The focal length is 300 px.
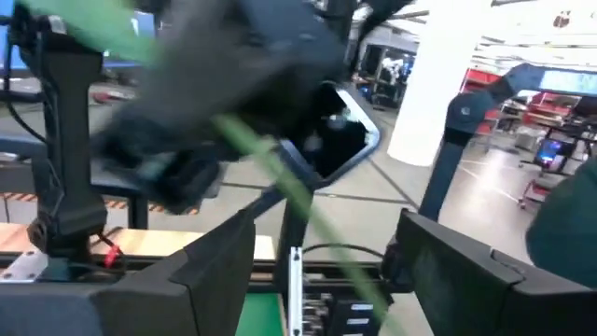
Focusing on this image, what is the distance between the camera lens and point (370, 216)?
107.06 inches

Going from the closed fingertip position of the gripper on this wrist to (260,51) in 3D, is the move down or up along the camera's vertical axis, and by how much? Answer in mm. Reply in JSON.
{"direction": "up", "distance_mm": 60}

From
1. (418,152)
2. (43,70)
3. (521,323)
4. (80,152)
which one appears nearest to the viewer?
(521,323)

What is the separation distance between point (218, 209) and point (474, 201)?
2.948m

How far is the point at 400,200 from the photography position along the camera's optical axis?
314.5cm

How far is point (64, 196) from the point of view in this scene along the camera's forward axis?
42.9cm

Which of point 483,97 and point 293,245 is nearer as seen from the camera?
point 483,97

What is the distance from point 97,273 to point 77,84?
31.1 cm

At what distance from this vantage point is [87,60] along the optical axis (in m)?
0.383

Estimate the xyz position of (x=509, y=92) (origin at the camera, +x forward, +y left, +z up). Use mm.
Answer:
(434, -303, 113)

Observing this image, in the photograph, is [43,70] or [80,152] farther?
[80,152]

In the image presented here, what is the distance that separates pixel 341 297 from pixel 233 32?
1.913ft

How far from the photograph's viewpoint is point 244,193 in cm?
257.7

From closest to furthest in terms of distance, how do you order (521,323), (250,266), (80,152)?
(521,323) → (250,266) → (80,152)

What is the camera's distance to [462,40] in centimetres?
361.5

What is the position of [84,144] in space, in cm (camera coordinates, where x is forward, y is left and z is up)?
(42.7, 31.0, 3.8)

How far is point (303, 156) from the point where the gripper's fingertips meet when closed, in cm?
6.0

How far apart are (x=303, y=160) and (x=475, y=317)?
0.362 feet

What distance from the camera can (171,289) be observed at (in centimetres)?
5.6

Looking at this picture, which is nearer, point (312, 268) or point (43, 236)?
point (43, 236)

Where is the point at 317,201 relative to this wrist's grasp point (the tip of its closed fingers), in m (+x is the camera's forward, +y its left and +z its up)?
(2.683, -0.141, -0.259)

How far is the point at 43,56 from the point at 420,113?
162.37 inches

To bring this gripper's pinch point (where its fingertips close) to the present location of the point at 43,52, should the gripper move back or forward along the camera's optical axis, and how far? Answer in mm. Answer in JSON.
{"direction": "forward", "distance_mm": 226}

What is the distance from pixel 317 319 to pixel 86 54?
60.8 centimetres

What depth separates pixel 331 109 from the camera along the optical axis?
6.10 inches

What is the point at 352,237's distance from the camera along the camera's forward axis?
233.2 centimetres

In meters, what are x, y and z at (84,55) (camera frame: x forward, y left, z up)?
(0.377, 0.274, 0.146)
